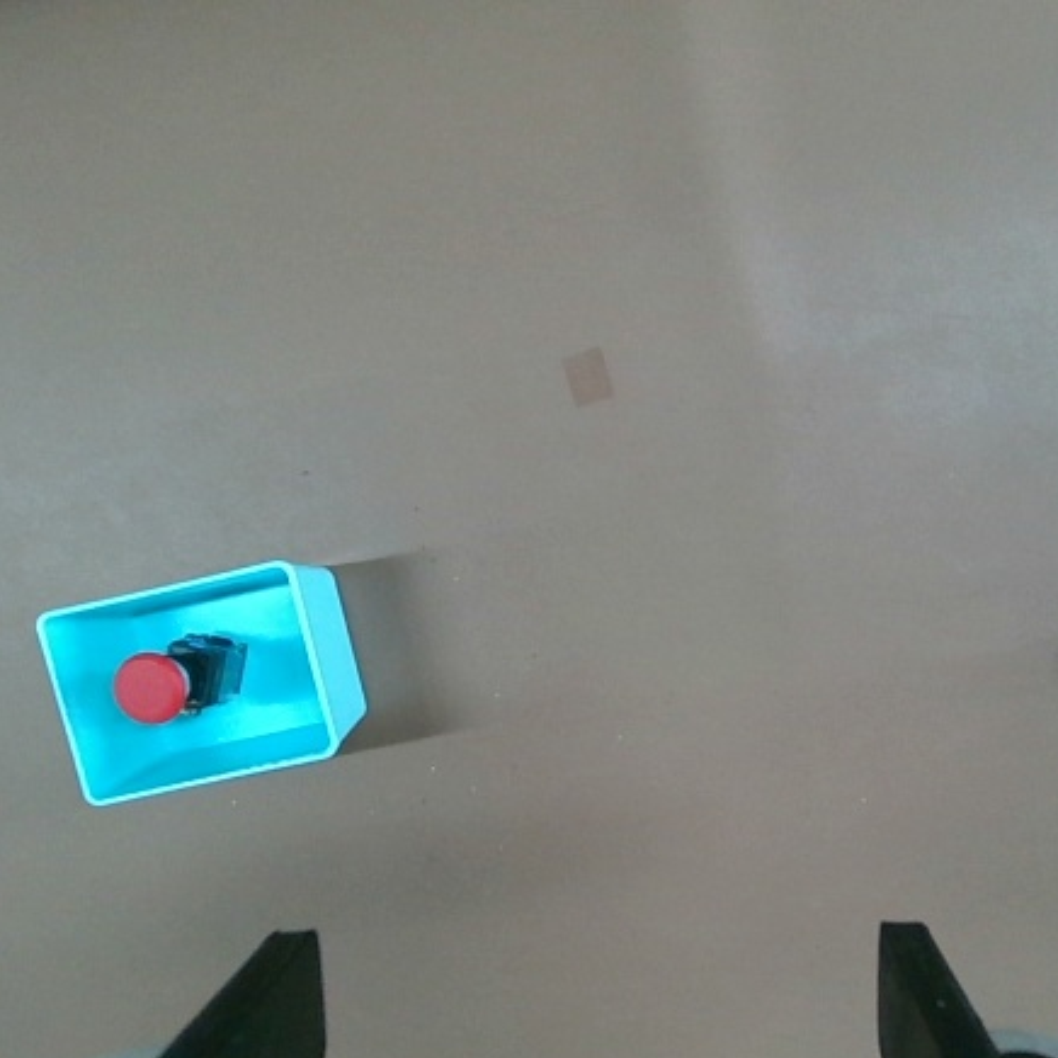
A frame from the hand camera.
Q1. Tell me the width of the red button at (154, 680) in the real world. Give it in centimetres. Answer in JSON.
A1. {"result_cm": 3.8}

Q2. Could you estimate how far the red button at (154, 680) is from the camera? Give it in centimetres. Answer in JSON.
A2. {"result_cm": 49.0}

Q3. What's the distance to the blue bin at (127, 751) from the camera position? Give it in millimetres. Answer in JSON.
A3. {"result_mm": 535}

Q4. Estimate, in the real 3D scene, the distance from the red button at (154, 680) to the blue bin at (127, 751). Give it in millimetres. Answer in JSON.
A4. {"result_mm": 75}

